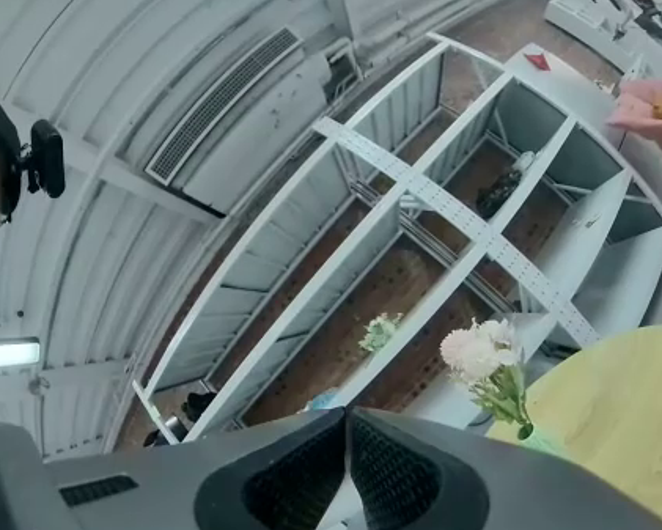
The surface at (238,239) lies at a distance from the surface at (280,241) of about 0.71 m.
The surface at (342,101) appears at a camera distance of 1.78 m.
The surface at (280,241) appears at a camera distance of 1.42 m.
